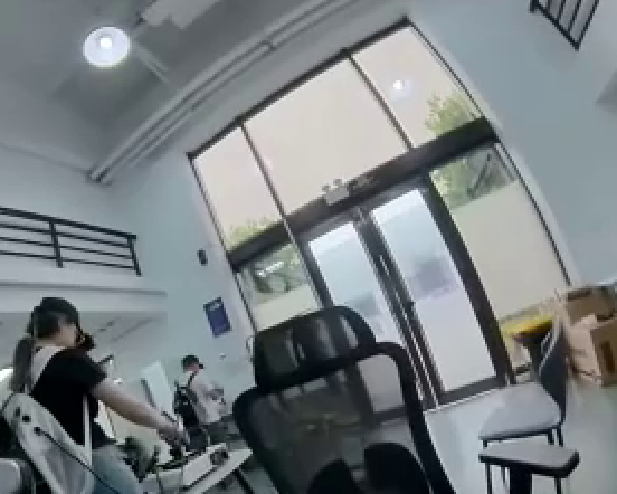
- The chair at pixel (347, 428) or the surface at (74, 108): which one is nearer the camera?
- The chair at pixel (347, 428).
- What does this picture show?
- It shows a tilted view of a bright, high-ceilinged room with large glass doors and windows, a black mesh office chair in front, and two people by tables on the left.
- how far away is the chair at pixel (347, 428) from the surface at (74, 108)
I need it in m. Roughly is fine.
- Roughly 6.0 metres.
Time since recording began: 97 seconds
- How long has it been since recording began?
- It has been 97 seconds since recording began.
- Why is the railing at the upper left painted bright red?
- The railing there isn't red; it is black.
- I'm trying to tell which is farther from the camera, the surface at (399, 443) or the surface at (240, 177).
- The surface at (240, 177).
